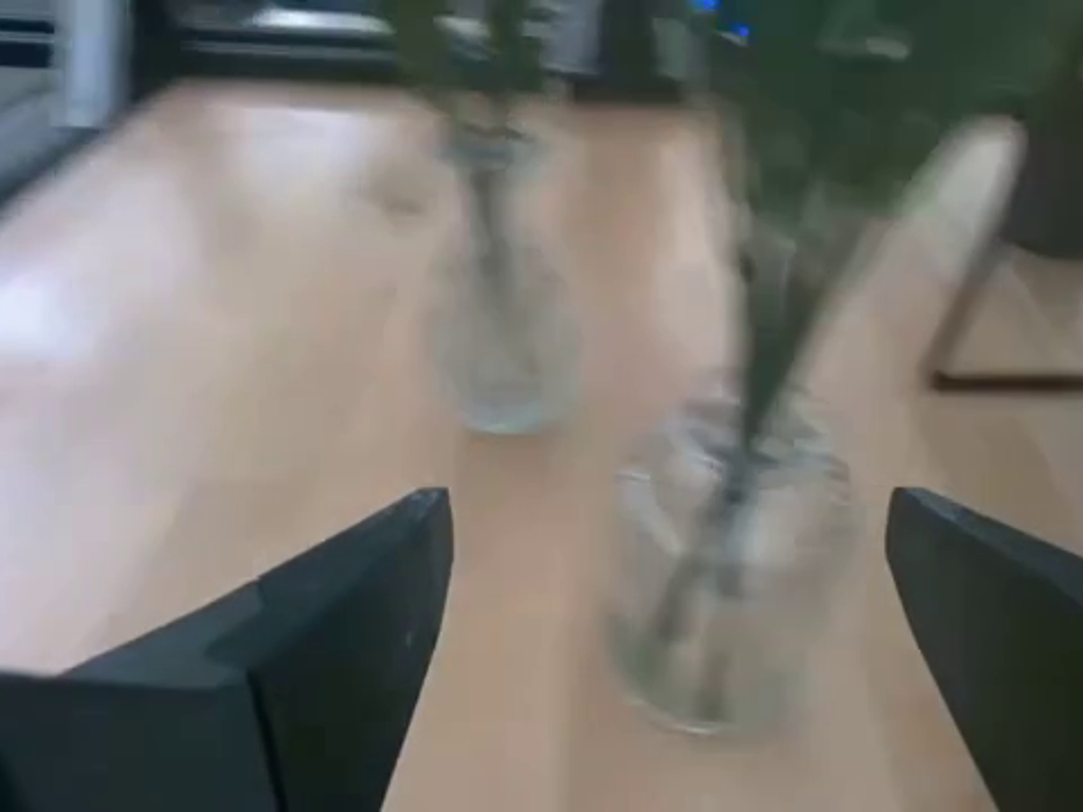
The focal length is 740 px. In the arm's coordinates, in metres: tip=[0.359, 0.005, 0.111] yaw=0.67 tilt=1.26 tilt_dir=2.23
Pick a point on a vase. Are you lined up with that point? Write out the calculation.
Vase: pixel (502, 325)
Going straight down, the gripper lands: below the image
Gap right in the image: about -0.050 m
Gap up in the image: about 0.152 m
Image right, in the arm's axes = (cos(yaw), sin(yaw)) = (cos(0.67), sin(0.67)) = (0.784, 0.621)
Image up, in the arm's axes = (-sin(yaw), cos(yaw)) = (-0.621, 0.784)
Move = gap right * image right + gap up * image up = -0.050 * (0.784, 0.621) + 0.152 * (-0.621, 0.784) = (-0.134, 0.088) m
New position = tip + move = (0.359, 0.005) + (-0.134, 0.088) = (0.225, 0.093) m
Distance to move = sqrt((-0.134)^2 + 0.088^2) = 0.160 m
Lined up (within 0.02 m)? 0.160 >= 0.02, so no
